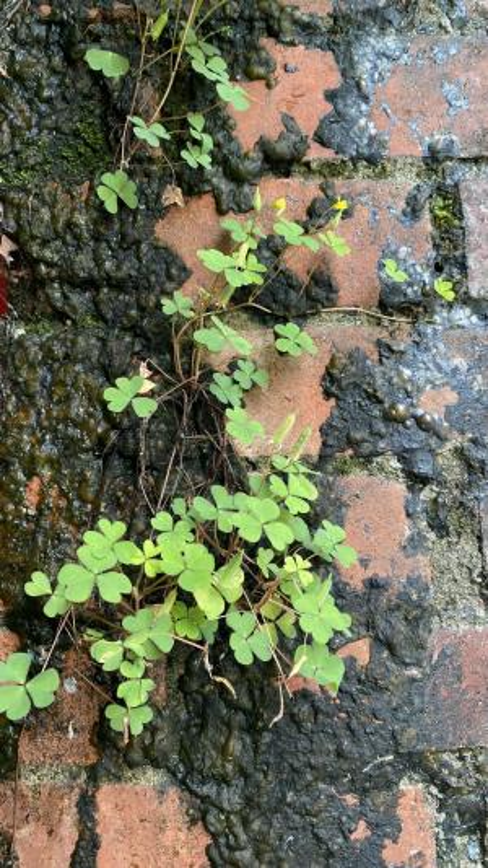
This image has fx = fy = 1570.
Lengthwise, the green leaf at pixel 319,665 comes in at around 0.025 metres.
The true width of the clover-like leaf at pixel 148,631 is 0.022 metres.
